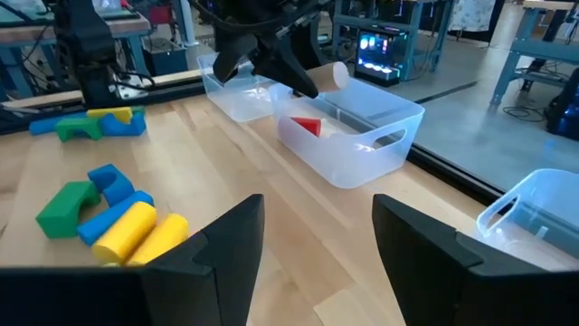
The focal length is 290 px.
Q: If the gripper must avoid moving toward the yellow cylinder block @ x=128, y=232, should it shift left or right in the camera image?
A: right
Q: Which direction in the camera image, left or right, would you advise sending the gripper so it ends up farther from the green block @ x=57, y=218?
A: right
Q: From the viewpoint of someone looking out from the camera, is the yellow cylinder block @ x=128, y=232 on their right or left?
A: left
